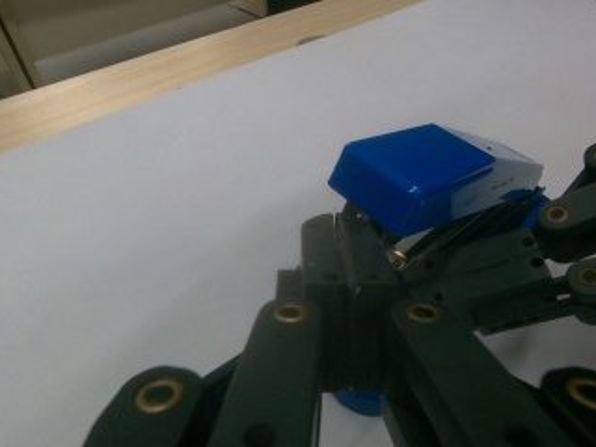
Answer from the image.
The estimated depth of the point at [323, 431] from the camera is 12.5 centimetres.
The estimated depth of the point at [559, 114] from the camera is 25.3 centimetres.
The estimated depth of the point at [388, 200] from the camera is 8.5 centimetres.
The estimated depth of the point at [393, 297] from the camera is 6.2 centimetres.
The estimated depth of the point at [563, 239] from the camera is 10.1 centimetres.
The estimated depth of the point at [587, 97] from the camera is 26.7 centimetres.
